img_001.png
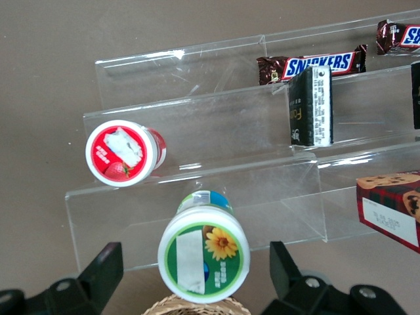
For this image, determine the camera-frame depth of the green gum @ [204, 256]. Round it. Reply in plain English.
Looking through the camera, the green gum @ [204, 256] is about 6 in away.
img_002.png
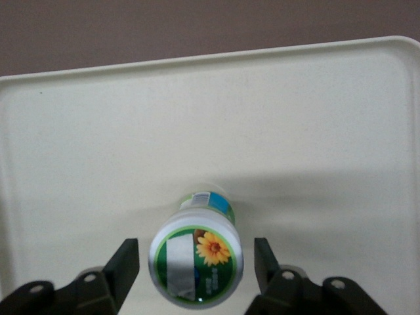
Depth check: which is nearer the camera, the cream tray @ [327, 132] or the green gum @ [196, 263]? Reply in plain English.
When the cream tray @ [327, 132] and the green gum @ [196, 263] are compared by distance to the camera, the closer is the green gum.
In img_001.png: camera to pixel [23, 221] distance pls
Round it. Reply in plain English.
The depth at pixel [23, 221] is 15 in.
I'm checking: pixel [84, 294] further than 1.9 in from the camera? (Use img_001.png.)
Yes.
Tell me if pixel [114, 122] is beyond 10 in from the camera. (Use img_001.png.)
No.
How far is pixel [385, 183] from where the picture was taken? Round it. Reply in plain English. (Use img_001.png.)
The range from the camera to pixel [385, 183] is 8 in.
